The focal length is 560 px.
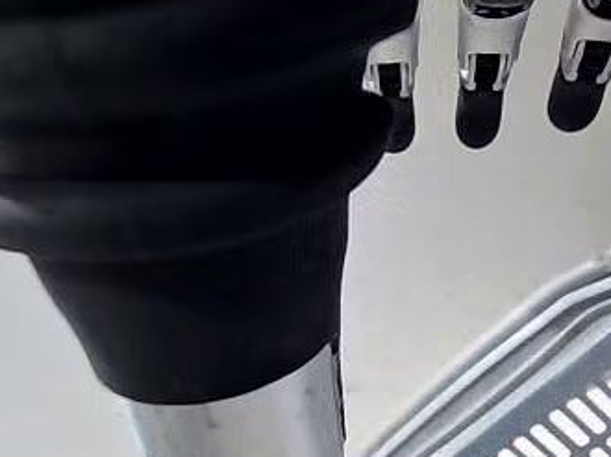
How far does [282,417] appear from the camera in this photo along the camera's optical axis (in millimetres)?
81

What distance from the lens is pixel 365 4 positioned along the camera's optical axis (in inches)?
2.09

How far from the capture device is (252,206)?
0.199ft

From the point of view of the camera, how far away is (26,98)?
0.180 feet

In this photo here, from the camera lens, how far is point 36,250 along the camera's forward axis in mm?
66

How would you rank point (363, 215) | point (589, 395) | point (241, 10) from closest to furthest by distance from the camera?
1. point (241, 10)
2. point (589, 395)
3. point (363, 215)

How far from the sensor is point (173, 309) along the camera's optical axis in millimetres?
69

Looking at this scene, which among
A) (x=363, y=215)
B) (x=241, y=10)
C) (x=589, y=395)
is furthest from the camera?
(x=363, y=215)

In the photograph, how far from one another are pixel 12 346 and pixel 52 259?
701 millimetres

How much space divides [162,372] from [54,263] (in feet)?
0.061

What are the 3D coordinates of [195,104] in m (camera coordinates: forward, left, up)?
(0.054, 0.010, 0.011)

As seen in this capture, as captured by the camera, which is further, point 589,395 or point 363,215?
point 363,215

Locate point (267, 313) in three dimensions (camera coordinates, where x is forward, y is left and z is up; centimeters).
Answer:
(7.1, 0.5, -1.1)

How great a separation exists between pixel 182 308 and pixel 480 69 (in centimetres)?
14.9

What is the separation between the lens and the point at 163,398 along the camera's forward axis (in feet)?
0.255

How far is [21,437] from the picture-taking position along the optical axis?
68.4 centimetres

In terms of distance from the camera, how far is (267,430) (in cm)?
8.2

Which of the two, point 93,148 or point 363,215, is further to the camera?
point 363,215

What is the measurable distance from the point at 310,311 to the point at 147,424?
0.030 m

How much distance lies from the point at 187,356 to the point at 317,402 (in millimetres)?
23

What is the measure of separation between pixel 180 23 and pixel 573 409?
0.373 metres

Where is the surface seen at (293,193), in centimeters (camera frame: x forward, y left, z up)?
(6.2, 0.1, 0.4)
